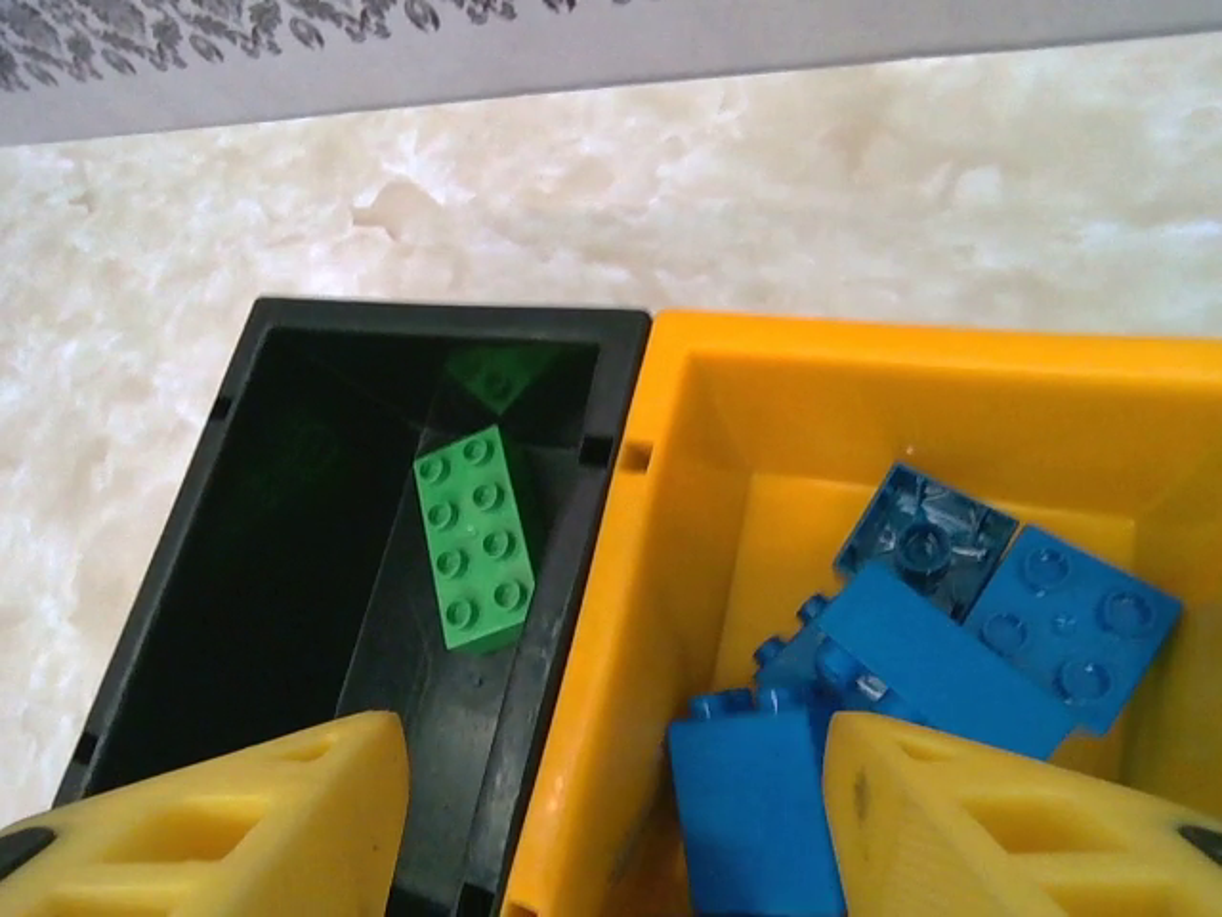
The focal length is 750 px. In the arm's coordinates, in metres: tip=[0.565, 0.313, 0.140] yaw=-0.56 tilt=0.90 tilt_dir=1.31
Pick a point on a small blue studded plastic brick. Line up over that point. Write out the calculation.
Small blue studded plastic brick: pixel (1079, 625)
Spot straight below the gripper: (739, 762)
Gap right in the picture ≈ 0.070 m
Gap up in the picture ≈ 0.025 m
Picture right, in the arm's axes = (cos(yaw), sin(yaw)) = (cos(-0.56), sin(-0.56)) = (0.847, -0.531)
Picture up, in the arm's axes = (-sin(yaw), cos(yaw)) = (0.531, 0.847)
Move = gap right × picture right + gap up × picture up = 0.070 × (0.847, -0.531) + 0.025 × (0.531, 0.847) = (0.073, -0.016) m
Target = tip + move = (0.565, 0.313) + (0.073, -0.016) = (0.638, 0.297) m
Length of the move = √(0.073² + (-0.016)²) = 0.075 m
Lined up already (within 0.02 m)? 0.075 ≥ 0.02, so no
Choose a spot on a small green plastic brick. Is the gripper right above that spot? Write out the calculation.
Small green plastic brick: pixel (468, 501)
Spot straight below the gripper: (739, 762)
Gap right in the picture ≈ -0.082 m
Gap up in the picture ≈ 0.077 m
Picture right, in the arm's axes = (cos(yaw), sin(yaw)) = (cos(-0.56), sin(-0.56)) = (0.847, -0.531)
Picture up, in the arm's axes = (-sin(yaw), cos(yaw)) = (0.531, 0.847)
Move = gap right × picture right + gap up × picture up = -0.082 × (0.847, -0.531) + 0.077 × (0.531, 0.847) = (-0.029, 0.109) m
Target = tip + move = (0.565, 0.313) + (-0.029, 0.109) = (0.536, 0.422) m
Length of the move = √((-0.029)² + 0.109²) = 0.113 m
Lined up (within 0.02 m)? 0.113 ≥ 0.02, so no
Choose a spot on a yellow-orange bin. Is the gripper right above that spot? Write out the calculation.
Yellow-orange bin: pixel (770, 425)
Spot straight below the gripper: (739, 762)
Gap right in the picture ≈ 0.013 m
Gap up in the picture ≈ 0.078 m
Picture right, in the arm's axes = (cos(yaw), sin(yaw)) = (cos(-0.56), sin(-0.56)) = (0.847, -0.531)
Picture up, in the arm's axes = (-sin(yaw), cos(yaw)) = (0.531, 0.847)
Move = gap right × picture right + gap up × picture up = 0.013 × (0.847, -0.531) + 0.078 × (0.531, 0.847) = (0.052, 0.059) m
Target = tip + move = (0.565, 0.313) + (0.052, 0.059) = (0.617, 0.372) m
Length of the move = √(0.052² + 0.059²) = 0.079 m
Lined up (within 0.02 m)? 0.079 ≥ 0.02, so no
